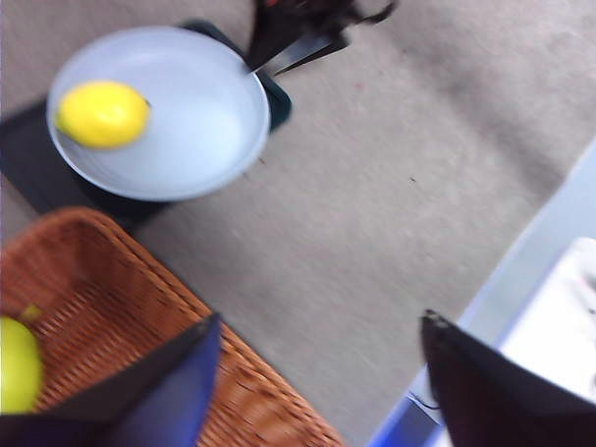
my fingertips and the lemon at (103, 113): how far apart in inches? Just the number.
13.9
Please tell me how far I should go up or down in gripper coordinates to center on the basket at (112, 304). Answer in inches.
down: 4.4
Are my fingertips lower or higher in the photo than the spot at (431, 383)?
higher
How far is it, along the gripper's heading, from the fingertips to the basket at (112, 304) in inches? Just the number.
8.5
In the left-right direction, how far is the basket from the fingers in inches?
left: 6.9
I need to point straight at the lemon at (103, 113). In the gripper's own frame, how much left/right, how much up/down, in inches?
left: 7.6, then up: 1.4
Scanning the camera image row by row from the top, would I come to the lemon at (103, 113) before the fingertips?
yes
